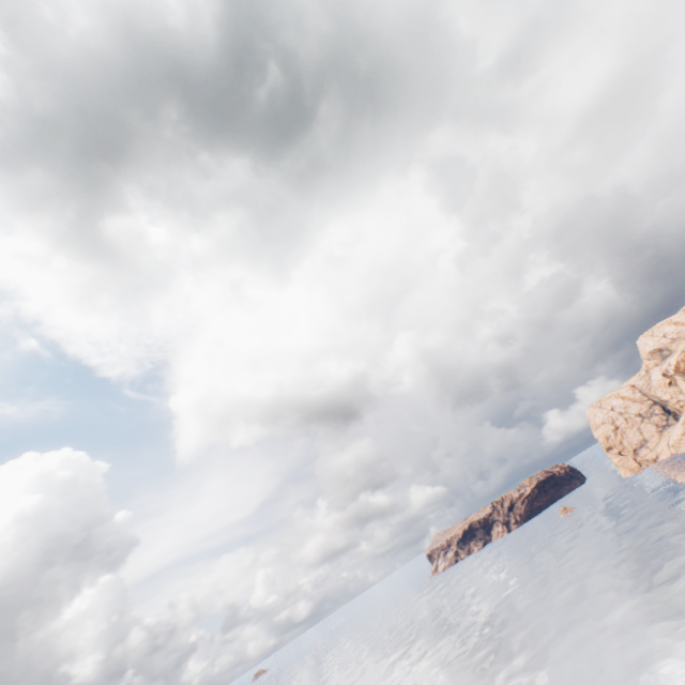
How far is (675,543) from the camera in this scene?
197 ft

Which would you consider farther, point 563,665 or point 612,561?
point 612,561

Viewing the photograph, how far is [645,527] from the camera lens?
2958 inches

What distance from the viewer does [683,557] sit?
2149 inches

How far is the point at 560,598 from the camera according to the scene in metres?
67.5

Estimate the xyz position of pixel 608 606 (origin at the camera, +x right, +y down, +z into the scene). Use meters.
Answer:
(42.20, 41.86, 54.34)

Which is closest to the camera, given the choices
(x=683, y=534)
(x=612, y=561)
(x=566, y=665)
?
(x=566, y=665)

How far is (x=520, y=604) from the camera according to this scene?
7725cm

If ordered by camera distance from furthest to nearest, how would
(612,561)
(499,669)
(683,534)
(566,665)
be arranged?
(612,561)
(683,534)
(499,669)
(566,665)

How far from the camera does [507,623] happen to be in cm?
7162

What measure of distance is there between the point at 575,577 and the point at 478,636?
955 inches

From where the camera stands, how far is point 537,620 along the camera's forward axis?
212ft

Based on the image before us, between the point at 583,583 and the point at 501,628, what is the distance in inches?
754

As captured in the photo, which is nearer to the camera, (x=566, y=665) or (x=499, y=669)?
(x=566, y=665)

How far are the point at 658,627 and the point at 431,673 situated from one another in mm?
48346

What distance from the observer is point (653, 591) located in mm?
50750

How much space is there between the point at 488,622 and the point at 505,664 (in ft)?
82.9

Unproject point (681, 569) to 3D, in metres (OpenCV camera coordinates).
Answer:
(51.09, 34.30, 51.66)

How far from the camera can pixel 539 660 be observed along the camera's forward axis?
5172 cm

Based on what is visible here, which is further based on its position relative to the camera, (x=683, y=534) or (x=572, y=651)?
(x=683, y=534)

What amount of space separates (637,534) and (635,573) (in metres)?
20.1

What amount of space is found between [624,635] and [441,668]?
4147 centimetres

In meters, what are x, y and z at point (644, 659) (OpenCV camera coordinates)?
(34.65, 36.37, 39.25)
